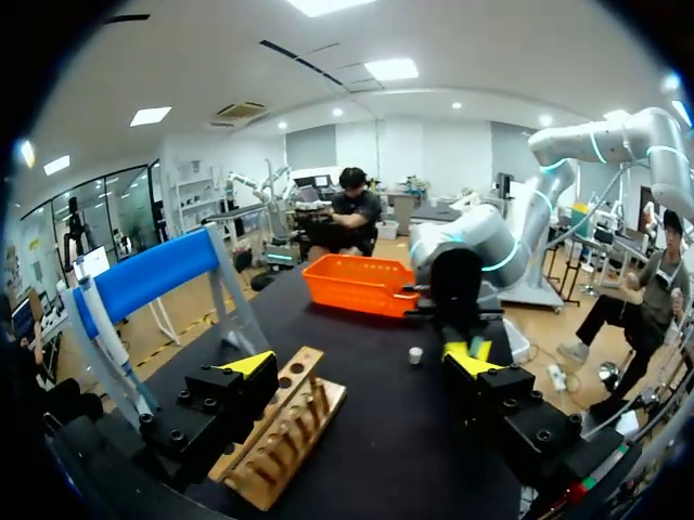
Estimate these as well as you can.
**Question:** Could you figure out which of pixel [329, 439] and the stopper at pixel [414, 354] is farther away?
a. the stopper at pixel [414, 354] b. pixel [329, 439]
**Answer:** a

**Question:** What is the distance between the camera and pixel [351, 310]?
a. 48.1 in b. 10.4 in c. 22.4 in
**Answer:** c

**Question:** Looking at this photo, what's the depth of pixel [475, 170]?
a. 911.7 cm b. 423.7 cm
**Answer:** b

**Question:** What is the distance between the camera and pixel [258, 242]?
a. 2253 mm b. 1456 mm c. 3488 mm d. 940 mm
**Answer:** c

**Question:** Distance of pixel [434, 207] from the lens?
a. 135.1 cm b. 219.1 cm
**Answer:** b

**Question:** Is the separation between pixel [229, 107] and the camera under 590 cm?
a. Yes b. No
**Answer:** a

